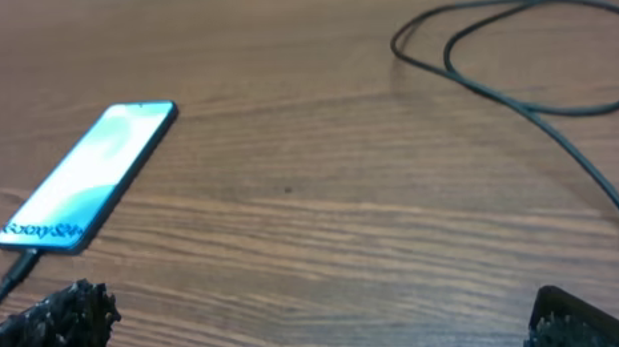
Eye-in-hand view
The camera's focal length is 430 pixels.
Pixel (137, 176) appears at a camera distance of 0.34 m.
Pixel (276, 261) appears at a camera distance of 0.25 m.
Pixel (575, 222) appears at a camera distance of 0.23 m.
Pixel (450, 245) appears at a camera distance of 0.23 m.
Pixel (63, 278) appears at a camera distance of 0.28 m.
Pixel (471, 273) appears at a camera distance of 0.22 m.
